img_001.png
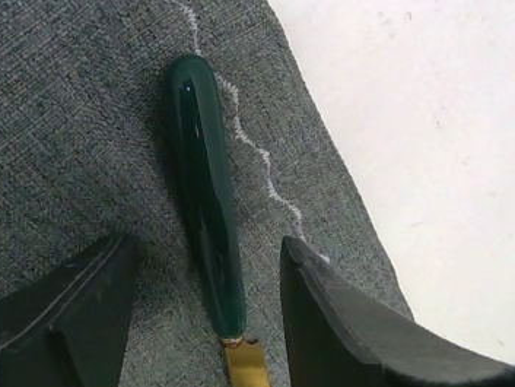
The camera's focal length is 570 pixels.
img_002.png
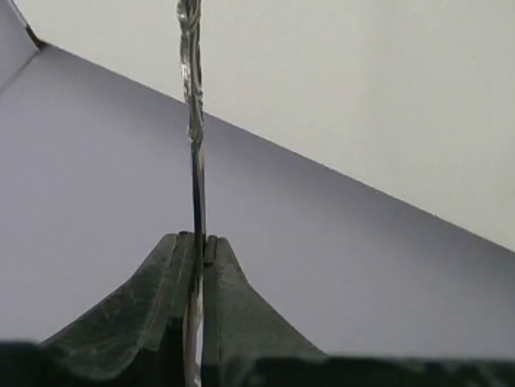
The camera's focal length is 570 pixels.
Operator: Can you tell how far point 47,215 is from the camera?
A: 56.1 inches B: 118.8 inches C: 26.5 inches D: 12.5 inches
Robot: C: 26.5 inches
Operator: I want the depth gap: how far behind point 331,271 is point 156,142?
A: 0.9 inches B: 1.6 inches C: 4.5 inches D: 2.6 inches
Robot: C: 4.5 inches
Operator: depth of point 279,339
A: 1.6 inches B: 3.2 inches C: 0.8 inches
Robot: B: 3.2 inches
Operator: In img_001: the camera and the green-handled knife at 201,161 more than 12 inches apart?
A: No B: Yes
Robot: A: No
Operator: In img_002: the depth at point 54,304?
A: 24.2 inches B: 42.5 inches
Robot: A: 24.2 inches
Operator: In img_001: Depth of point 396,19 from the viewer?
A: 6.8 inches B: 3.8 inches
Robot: A: 6.8 inches
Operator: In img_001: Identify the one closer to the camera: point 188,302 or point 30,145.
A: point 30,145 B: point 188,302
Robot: A: point 30,145
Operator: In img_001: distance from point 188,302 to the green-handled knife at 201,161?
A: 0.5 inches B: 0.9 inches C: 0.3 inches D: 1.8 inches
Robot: D: 1.8 inches
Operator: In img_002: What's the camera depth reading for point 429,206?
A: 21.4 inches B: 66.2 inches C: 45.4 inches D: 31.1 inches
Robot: A: 21.4 inches
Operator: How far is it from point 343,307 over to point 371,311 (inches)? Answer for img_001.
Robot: 0.2 inches
